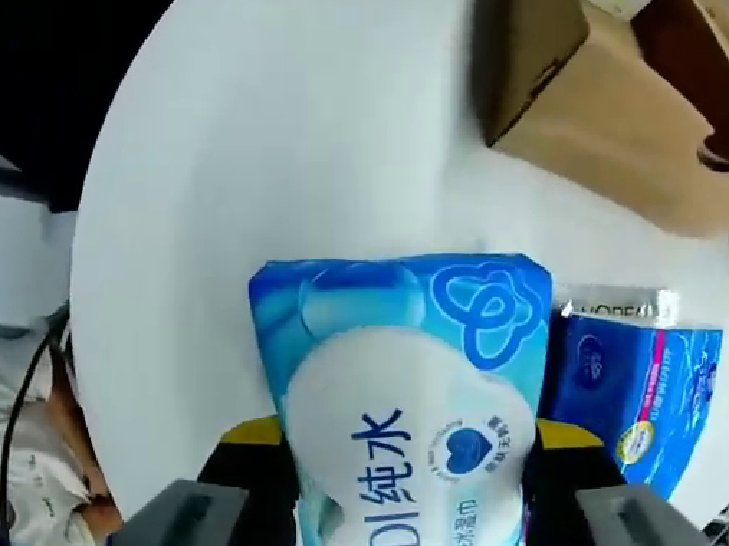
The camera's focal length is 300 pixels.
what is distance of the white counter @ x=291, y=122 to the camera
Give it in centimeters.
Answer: Its depth is about 14.5 centimeters.
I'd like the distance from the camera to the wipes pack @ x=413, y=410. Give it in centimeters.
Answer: The depth is 6.7 centimeters.
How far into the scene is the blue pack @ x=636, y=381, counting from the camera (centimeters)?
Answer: Somewhere near 7.0 centimeters.
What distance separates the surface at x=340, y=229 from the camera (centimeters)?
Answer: Close to 14.1 centimeters.
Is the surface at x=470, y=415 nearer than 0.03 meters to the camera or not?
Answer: No.
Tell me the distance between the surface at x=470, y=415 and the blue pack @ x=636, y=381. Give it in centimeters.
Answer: About 7.0 centimeters.
